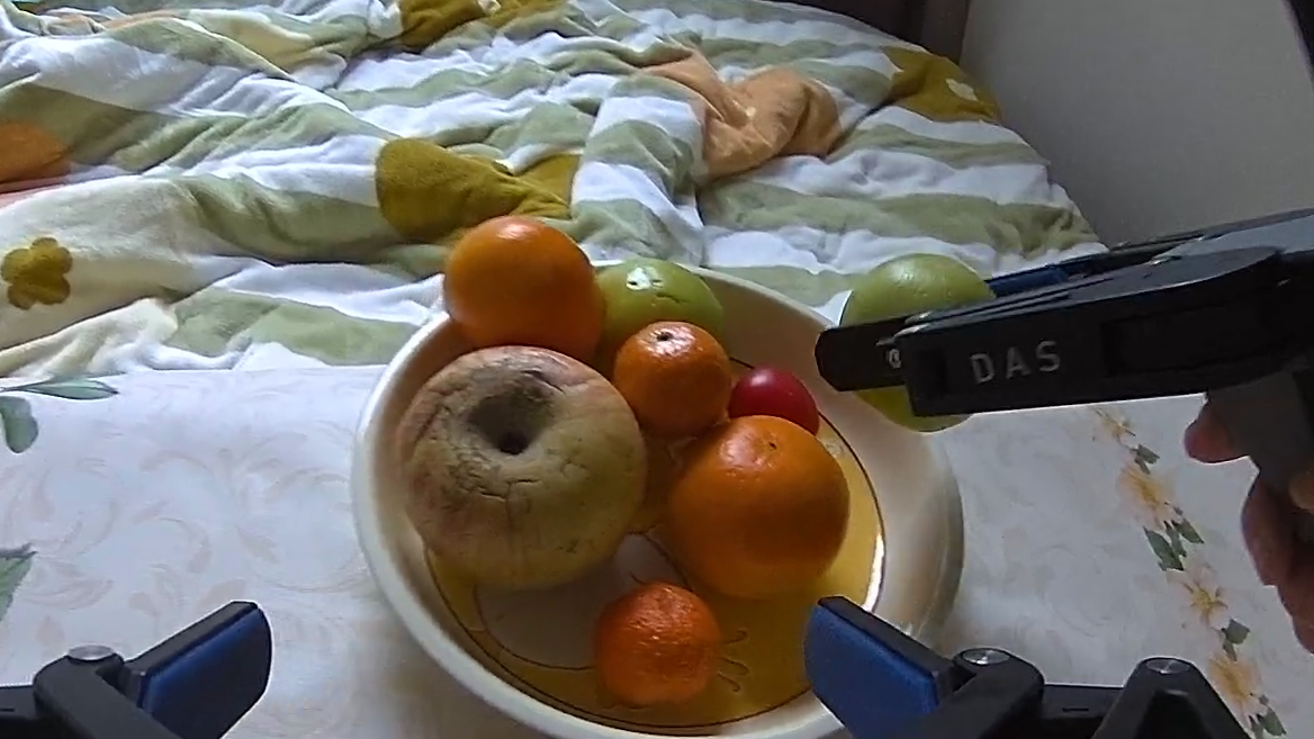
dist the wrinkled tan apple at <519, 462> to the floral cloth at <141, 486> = 15.0 cm.
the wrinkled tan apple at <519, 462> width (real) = 6.7 cm.
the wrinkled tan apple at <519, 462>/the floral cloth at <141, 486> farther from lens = The floral cloth.
